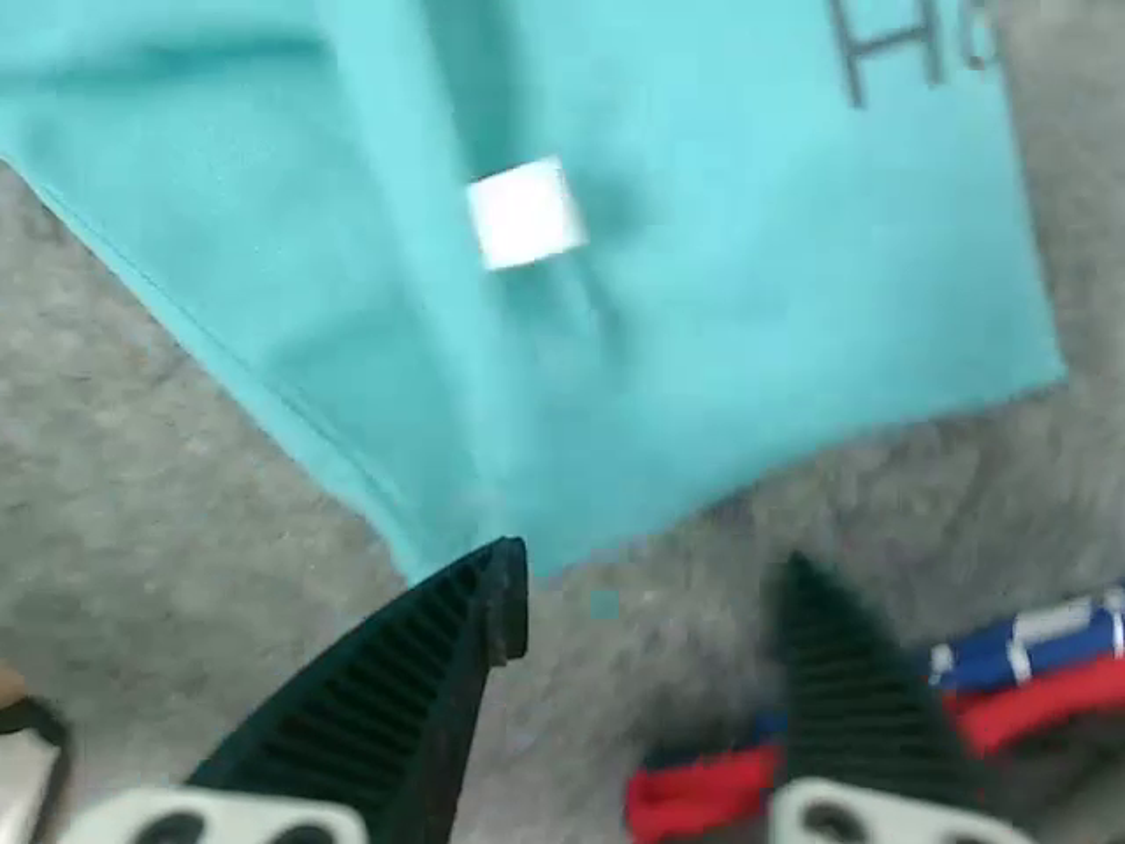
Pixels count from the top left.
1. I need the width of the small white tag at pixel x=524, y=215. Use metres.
~0.021 m
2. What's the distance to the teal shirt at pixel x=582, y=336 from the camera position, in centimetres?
~18.2 cm
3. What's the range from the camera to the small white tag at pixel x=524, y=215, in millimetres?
~168 mm
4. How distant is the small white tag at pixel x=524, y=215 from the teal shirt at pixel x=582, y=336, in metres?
~0.031 m
